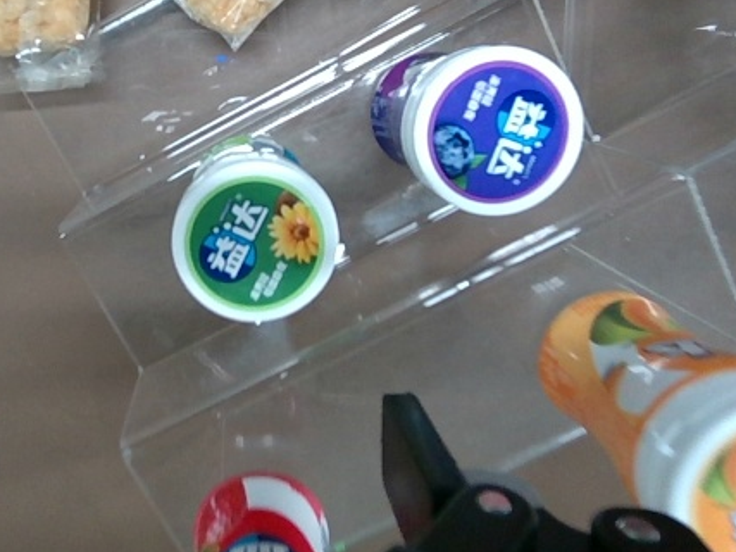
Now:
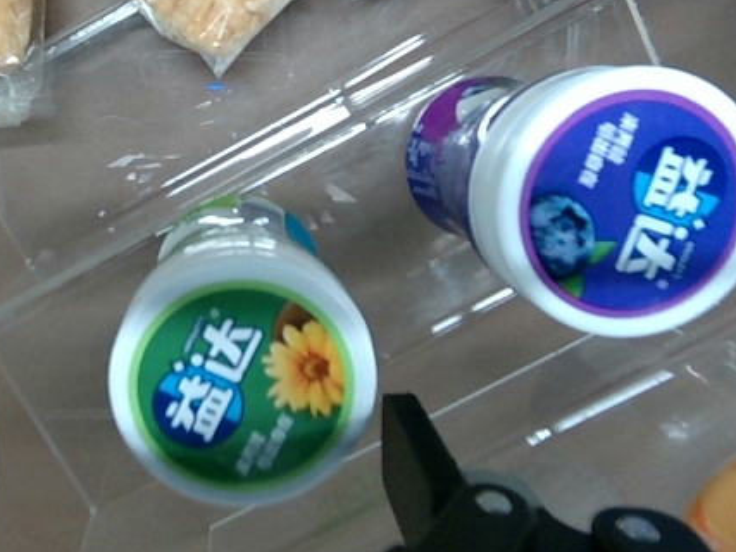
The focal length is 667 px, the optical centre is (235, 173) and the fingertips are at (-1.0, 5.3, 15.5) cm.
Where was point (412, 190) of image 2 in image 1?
[375, 134]
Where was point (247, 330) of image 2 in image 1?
[259, 207]
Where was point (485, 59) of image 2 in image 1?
[430, 39]
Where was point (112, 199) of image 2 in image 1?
[150, 146]
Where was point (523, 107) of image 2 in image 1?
[433, 71]
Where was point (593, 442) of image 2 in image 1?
[487, 297]
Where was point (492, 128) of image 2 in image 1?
[418, 85]
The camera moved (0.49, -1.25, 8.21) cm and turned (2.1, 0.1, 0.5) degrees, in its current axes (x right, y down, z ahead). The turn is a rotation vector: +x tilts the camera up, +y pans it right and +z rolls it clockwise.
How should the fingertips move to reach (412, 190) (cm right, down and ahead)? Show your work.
Match in image 1: (375, 134)
Lens distortion: small
With the camera's turn undone = (375, 134) rotated by (-2.1, -0.1, -0.5) degrees = (373, 157)
Parallax in x = 373 - 412 = -39 px
Pixels from centre = 373 - 235 = 138 px
Depth = (focal length * move right - pixels from centre * move ahead) / parallax = (667 * 0.49 - 138 * 8.21) / (-39) = (326.83 - 1132.98) / (-39) = -806.15 / (-39) = 20.7 cm
Right of the camera = (x - centre x) * depth / focal length = (412 - 235) * 20.7 / 667 = 5.5 cm
Down from the camera = (y - centre y) * depth / focal length = (190 - 173) * 20.7 / 667 = 0.5 cm
Offset = (right, down, depth) - fingertips = (5.5, 0.5, 20.7) - (-1.0, 5.3, 15.5) = (6.5, -4.8, 5.2) cm
Would the fingertips close on that exact spot? no
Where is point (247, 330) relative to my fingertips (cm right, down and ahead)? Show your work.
Match in image 1: (259, 207)
Lens distortion: small
With the camera's turn undone = (259, 207) rotated by (-2.1, -0.1, -0.5) degrees = (258, 231)
Parallax in y = 231 - 330 = -99 px
Pixels from centre = 231 - 173 = 58 px
Depth = (focal length * move down - pixels from centre * move ahead) / parallax = (667 * (-1.25) - 58 * 8.21) / (-99) = (-833.75 - 476.18) / (-99) = -1309.93 / (-99) = 13.2 cm
Right of the camera = (x - centre x) * depth / focal length = (247 - 235) * 13.2 / 667 = 0.2 cm
Down from the camera = (y - centre y) * depth / focal length = (330 - 173) * 13.2 / 667 = 3.1 cm
Offset = (right, down, depth) - fingertips = (0.2, 3.1, 13.2) - (-1.0, 5.3, 15.5) = (1.2, -2.2, -2.3) cm
Would the fingertips close on that exact spot? no
